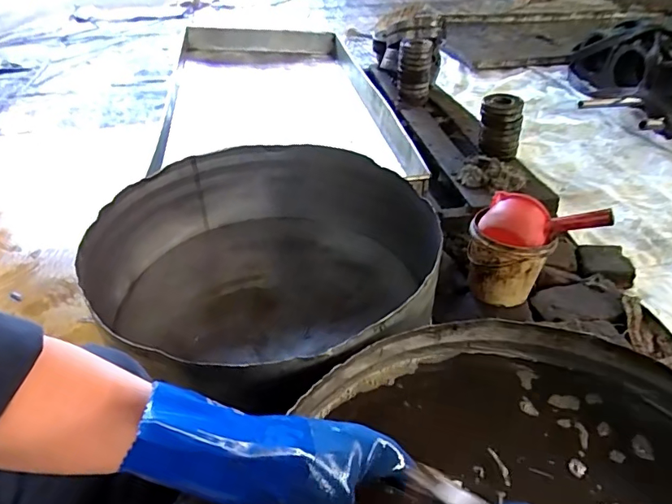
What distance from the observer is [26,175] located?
2.068 m

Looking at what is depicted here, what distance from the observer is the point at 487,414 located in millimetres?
583

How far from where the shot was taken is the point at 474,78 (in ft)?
8.011

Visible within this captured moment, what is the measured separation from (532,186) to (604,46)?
1313mm

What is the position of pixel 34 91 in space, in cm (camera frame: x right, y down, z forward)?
(-142.1, -75.6, 218.7)

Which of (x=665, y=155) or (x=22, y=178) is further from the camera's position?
(x=22, y=178)

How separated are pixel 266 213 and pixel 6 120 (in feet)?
5.202

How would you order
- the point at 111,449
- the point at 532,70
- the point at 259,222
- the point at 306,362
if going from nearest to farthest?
the point at 111,449, the point at 306,362, the point at 259,222, the point at 532,70

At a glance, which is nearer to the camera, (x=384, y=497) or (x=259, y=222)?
(x=384, y=497)

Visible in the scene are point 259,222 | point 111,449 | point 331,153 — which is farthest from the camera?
point 259,222

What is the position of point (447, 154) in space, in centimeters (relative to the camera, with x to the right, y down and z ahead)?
(35.5, -31.3, 153.3)

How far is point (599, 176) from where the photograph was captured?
1.647 metres

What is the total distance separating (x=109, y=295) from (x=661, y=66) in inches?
88.43

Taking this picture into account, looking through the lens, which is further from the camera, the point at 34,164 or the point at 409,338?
the point at 34,164

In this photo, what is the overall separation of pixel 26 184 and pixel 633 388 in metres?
2.347

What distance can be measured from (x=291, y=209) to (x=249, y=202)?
0.100 metres

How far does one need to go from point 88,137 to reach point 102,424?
6.516ft

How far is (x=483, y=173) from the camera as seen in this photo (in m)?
1.398

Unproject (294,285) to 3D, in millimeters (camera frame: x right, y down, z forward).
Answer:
(-86, 69, 974)

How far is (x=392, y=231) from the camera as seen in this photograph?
1066 mm

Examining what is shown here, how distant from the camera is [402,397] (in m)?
0.599

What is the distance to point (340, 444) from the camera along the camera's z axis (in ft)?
1.202

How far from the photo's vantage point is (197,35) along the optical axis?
7.150ft
